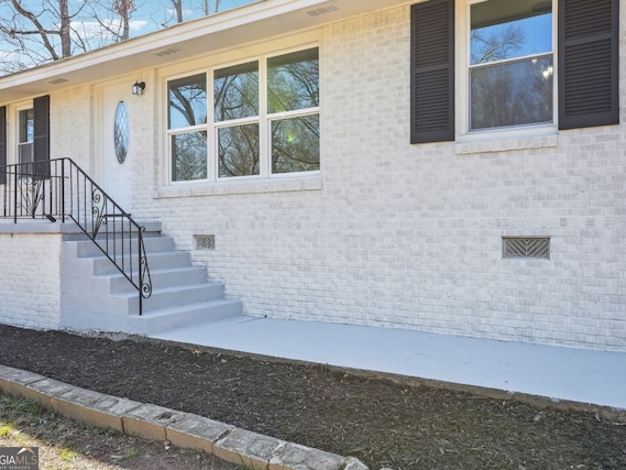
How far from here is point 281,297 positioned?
593cm

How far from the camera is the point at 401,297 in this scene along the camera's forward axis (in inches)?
203

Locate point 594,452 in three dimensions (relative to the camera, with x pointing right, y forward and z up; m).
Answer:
(1.44, 2.43, -1.11)

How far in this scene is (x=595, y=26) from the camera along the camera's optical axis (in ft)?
13.9

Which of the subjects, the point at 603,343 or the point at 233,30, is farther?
the point at 233,30

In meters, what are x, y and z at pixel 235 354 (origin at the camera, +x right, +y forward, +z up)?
(-0.69, 4.34, -1.08)

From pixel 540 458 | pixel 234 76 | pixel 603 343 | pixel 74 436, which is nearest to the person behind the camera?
pixel 540 458

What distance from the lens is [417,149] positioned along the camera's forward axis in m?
5.06

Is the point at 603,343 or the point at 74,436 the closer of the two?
the point at 74,436

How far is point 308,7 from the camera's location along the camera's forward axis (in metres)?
5.10

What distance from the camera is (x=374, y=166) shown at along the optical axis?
532 centimetres

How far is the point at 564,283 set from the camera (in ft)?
14.4

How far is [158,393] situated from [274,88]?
4.14 metres

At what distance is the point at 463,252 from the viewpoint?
4818mm

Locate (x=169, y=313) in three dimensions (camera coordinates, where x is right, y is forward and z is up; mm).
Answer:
(-1551, 5266, -848)

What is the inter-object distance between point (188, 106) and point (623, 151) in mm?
5487

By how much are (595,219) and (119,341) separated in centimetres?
479

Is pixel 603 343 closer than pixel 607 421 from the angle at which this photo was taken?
No

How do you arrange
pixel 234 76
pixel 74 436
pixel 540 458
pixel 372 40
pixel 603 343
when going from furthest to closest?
pixel 234 76 → pixel 372 40 → pixel 603 343 → pixel 74 436 → pixel 540 458

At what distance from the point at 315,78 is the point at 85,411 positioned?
14.4ft

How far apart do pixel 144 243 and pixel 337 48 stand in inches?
136

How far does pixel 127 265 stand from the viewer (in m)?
5.86

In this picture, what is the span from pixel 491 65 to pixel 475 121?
558 mm
